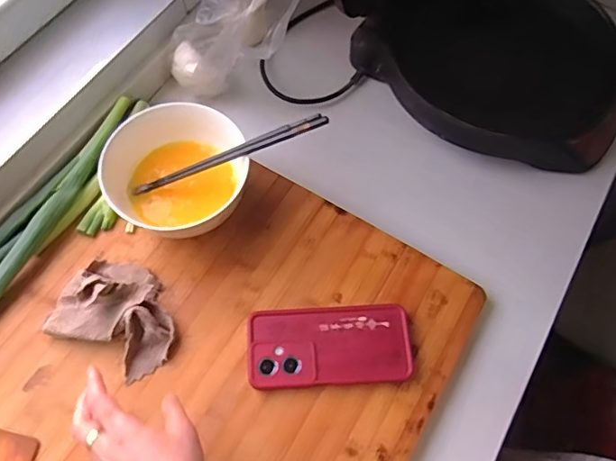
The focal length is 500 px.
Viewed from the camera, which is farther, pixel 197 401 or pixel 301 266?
pixel 301 266

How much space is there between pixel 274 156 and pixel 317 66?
168 mm

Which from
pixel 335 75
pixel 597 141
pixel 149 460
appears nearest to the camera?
pixel 149 460

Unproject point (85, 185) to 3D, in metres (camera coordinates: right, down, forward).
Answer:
(-0.256, -0.051, 0.579)

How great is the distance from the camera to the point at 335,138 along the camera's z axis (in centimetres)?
64.9

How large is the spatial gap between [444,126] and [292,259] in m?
0.246

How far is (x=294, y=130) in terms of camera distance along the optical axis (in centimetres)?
50.8

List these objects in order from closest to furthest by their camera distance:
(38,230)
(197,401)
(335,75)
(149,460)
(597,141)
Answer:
(149,460) → (197,401) → (38,230) → (597,141) → (335,75)

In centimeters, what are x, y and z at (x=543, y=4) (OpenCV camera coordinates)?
(31.7, -30.4, 67.8)

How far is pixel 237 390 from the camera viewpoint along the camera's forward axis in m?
0.498

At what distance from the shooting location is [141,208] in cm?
55.5

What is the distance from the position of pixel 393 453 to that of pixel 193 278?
27.1 cm

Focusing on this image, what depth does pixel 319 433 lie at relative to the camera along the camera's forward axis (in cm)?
49.0

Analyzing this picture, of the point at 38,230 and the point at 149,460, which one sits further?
the point at 38,230

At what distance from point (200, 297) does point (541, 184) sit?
1.478 ft

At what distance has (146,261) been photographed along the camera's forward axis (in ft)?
1.822

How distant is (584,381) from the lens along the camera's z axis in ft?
3.430

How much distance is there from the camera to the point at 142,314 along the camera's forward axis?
499 mm

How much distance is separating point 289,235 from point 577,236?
1.193 feet

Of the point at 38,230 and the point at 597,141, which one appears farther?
the point at 597,141

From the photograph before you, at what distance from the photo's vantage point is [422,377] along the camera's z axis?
20.36 inches

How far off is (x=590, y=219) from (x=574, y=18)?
0.270 meters

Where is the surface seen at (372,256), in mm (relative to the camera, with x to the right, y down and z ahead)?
(73, 29, 566)
